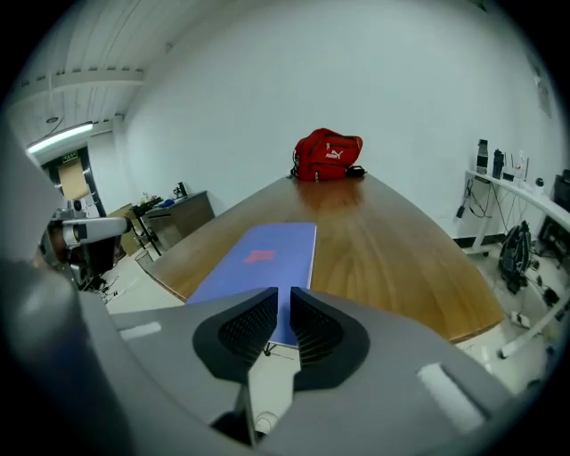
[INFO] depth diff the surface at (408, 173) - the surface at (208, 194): -61 cm
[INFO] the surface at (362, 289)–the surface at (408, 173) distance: 101 cm
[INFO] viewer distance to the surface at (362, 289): 13 cm
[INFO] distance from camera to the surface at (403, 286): 11 cm
